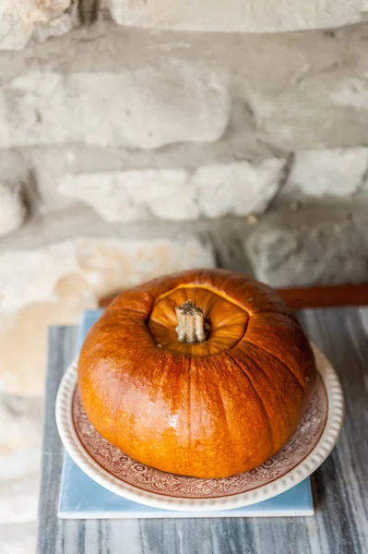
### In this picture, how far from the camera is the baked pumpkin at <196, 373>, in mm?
894

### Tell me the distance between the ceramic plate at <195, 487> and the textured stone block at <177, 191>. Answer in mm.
381

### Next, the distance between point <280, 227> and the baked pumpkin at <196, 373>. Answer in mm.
361

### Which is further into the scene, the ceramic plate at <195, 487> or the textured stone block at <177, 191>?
textured stone block

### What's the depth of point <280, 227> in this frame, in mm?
1205

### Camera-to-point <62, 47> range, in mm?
1033

